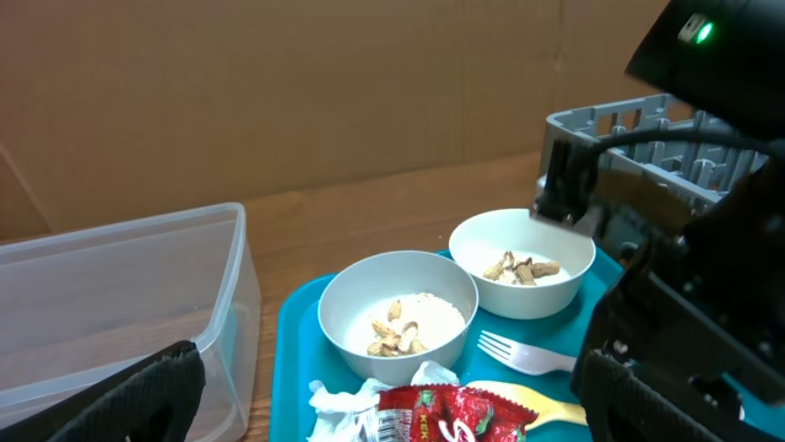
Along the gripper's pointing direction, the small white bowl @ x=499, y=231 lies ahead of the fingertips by 0.28 metres.
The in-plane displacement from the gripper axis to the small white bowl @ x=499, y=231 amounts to 0.10 metres to the right and 0.11 metres down.
